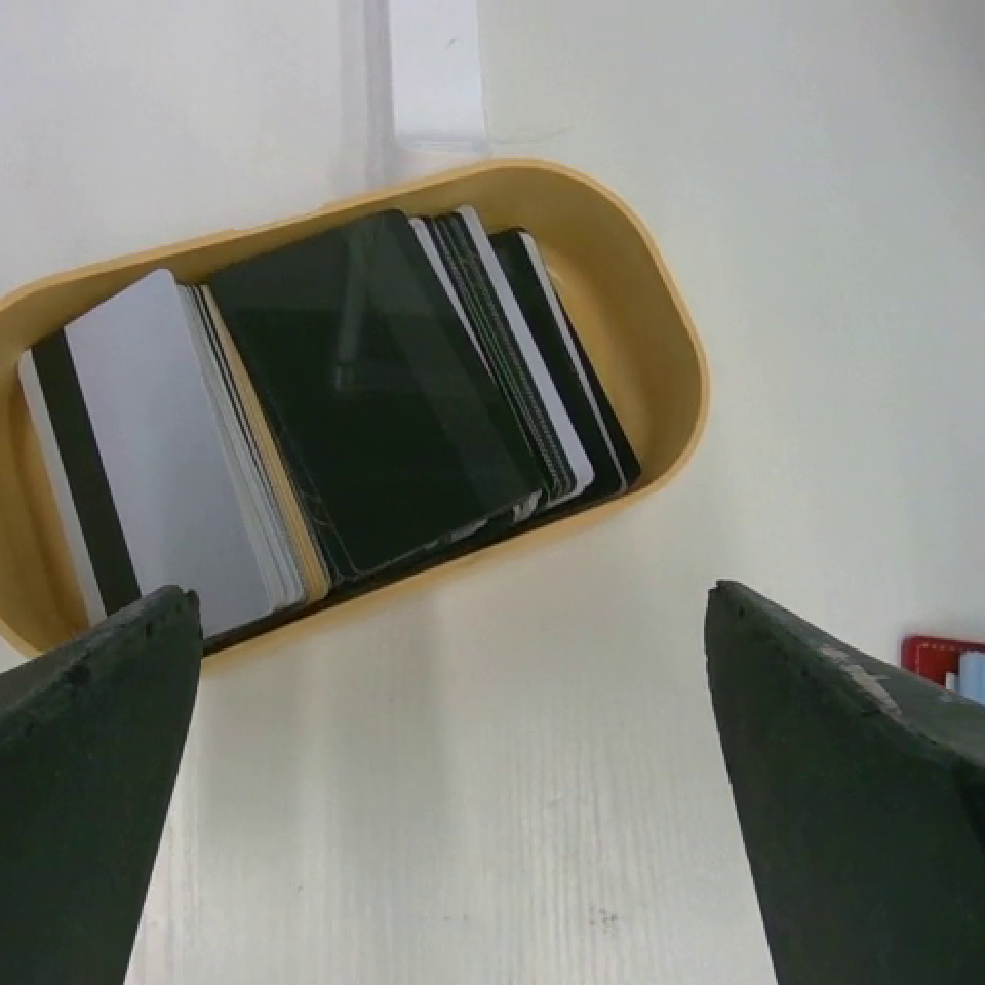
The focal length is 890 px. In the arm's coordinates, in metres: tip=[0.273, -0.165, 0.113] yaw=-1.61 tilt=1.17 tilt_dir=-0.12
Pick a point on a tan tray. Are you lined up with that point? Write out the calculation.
Tan tray: pixel (528, 193)
Going straight down, the gripper lands at: (389, 663)
Error right in the picture ≈ 0.034 m
Error up in the picture ≈ 0.129 m
Picture right, in the arm's axes = (cos(yaw), sin(yaw)) = (cos(-1.61), sin(-1.61)) = (-0.039, -0.999)
Picture up, in the arm's axes = (-sin(yaw), cos(yaw)) = (0.999, -0.039)
Move = error right × picture right + error up × picture up = 0.034 × (-0.039, -0.999) + 0.129 × (0.999, -0.039) = (0.128, -0.039) m
Goal = tip + move = (0.273, -0.165) + (0.128, -0.039) = (0.401, -0.204) m
Distance to move = √(0.128² + (-0.039)²) = 0.134 m
Lined up (within 0.02 m)? 0.134 ≥ 0.02, so no
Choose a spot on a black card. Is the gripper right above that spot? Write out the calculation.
Black card: pixel (390, 419)
Going straight down, the gripper lands at: (389, 663)
Error right in the picture ≈ -0.005 m
Error up in the picture ≈ 0.056 m
Picture right, in the arm's axes = (cos(yaw), sin(yaw)) = (cos(-1.61), sin(-1.61)) = (-0.039, -0.999)
Picture up, in the arm's axes = (-sin(yaw), cos(yaw)) = (0.999, -0.039)
Move = error right × picture right + error up × picture up = -0.005 × (-0.039, -0.999) + 0.056 × (0.999, -0.039) = (0.056, 0.003) m
Goal = tip + move = (0.273, -0.165) + (0.056, 0.003) = (0.329, -0.162) m
Distance to move = √(0.056² + 0.003²) = 0.056 m
Lined up (within 0.02 m)? 0.056 ≥ 0.02, so no
